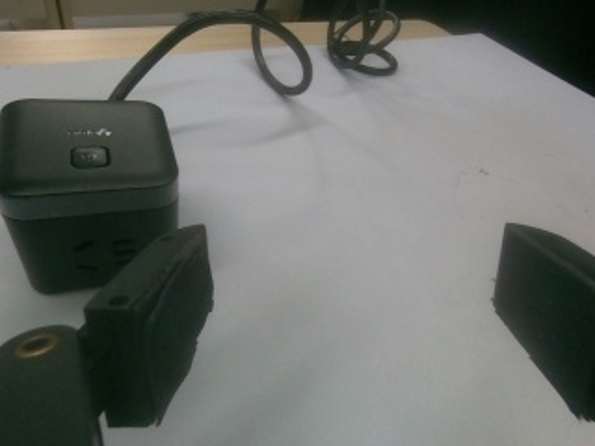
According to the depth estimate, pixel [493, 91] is 44.5cm from the camera.
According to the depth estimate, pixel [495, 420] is 17.2cm from the camera.
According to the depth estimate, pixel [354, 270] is 21.6cm from the camera.
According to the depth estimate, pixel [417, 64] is 44.9cm from the camera.
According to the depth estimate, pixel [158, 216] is 16.0cm from the camera.
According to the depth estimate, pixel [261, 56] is 34.4cm from the camera.
